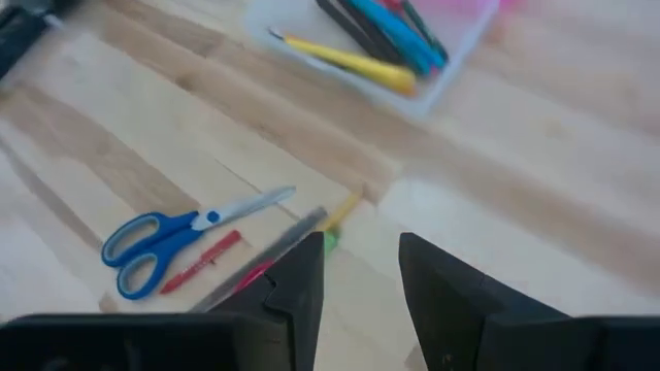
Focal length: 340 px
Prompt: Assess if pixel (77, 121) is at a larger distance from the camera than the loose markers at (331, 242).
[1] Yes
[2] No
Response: 1

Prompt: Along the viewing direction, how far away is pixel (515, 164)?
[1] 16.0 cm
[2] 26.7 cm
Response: 2

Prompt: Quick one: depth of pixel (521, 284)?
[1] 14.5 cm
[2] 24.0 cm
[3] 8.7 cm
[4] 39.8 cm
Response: 2

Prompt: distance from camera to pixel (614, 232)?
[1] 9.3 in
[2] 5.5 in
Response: 1

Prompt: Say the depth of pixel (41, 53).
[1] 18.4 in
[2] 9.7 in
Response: 1

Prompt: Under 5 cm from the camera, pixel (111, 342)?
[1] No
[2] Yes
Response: 2

